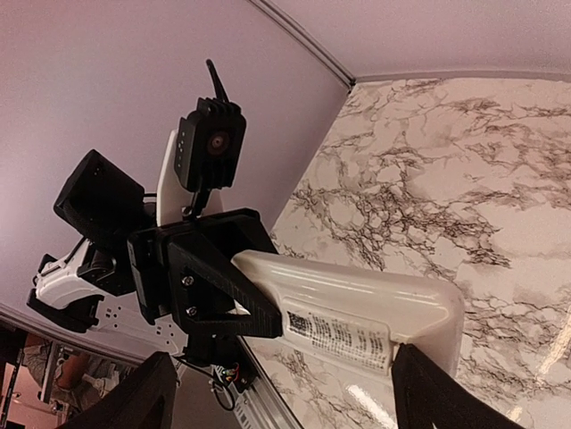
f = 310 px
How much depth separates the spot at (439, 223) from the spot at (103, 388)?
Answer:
70.0 cm
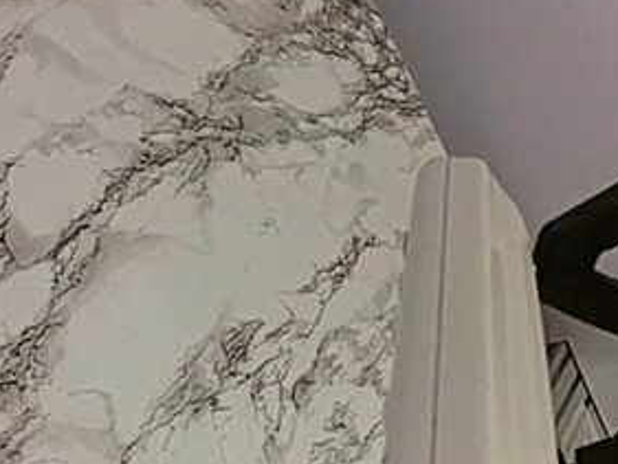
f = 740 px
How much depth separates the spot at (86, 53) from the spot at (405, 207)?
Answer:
18.7 cm
